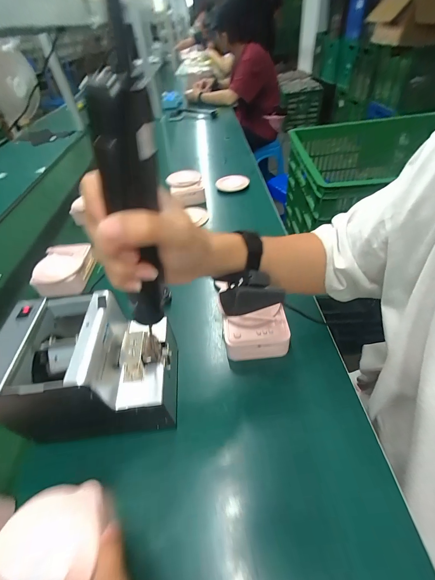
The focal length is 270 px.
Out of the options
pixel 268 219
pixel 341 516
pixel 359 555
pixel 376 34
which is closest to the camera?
pixel 359 555

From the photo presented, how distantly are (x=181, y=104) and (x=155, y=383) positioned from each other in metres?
1.70

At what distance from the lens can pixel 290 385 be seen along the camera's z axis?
0.43 m

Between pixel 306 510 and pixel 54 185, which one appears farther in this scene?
pixel 54 185

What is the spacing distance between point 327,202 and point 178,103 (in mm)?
1308

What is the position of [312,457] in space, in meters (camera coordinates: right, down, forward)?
(0.133, 0.235, 0.374)

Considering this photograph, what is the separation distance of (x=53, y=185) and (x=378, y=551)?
1672 mm

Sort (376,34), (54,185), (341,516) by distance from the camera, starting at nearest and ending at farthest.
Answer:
(341,516) < (54,185) < (376,34)

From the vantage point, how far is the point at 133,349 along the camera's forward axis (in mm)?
325

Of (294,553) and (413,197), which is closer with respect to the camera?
(413,197)

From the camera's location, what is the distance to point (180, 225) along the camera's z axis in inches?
7.85

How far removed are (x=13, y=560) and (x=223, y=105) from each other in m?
1.74

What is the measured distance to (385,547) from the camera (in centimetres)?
28.4

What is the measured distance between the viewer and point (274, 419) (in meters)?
0.41

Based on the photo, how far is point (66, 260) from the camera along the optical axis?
1.875 feet

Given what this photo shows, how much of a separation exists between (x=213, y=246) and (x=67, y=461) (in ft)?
1.15

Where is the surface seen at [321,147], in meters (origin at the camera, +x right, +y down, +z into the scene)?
(0.372, -0.507, 0.949)

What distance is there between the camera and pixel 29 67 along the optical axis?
4.667 feet

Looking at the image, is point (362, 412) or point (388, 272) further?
point (362, 412)

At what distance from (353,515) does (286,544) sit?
0.286 feet

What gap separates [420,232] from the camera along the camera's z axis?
250 mm

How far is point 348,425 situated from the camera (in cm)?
39.1

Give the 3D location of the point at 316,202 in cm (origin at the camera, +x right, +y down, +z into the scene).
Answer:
(26.4, -23.3, 70.7)
